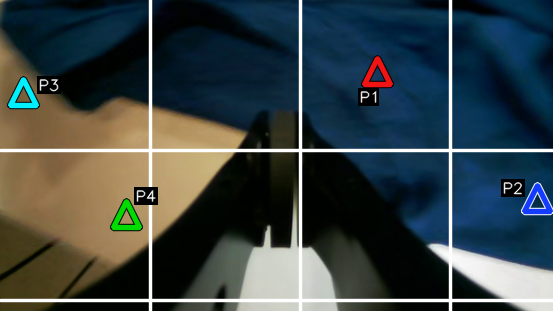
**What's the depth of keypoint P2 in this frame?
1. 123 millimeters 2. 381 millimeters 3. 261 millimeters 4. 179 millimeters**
1

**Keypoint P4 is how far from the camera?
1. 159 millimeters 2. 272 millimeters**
1

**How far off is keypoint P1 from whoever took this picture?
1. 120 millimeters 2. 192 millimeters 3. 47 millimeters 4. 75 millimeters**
1

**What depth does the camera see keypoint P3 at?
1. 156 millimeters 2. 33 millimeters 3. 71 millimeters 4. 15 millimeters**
1

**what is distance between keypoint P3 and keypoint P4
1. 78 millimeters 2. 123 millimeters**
1

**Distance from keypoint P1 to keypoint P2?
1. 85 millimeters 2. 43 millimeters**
1

